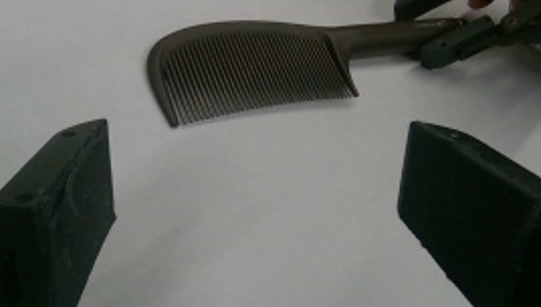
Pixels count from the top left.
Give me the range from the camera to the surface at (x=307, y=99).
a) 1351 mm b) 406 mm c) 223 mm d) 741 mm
c
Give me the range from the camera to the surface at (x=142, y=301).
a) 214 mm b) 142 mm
b
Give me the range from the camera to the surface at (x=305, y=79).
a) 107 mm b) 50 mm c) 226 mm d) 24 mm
c
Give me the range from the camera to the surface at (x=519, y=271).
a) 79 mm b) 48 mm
a
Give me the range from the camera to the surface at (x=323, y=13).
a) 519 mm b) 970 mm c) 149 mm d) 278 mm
d
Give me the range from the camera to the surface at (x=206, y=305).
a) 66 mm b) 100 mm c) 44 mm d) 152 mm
d
